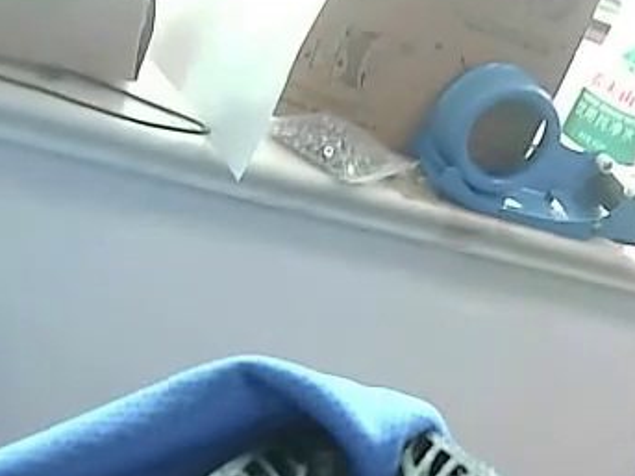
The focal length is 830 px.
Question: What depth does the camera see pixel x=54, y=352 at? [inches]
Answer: 21.5 in

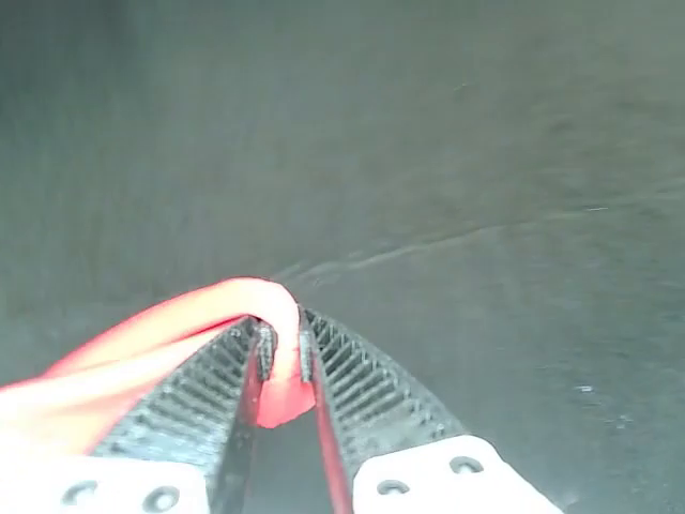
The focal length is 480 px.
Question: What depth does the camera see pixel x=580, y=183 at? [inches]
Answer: 10.1 in

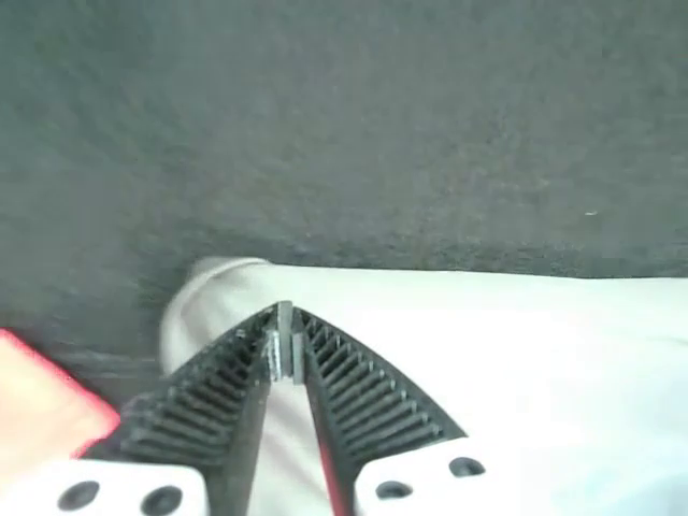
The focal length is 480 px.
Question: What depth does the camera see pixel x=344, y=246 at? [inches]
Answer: 7.1 in

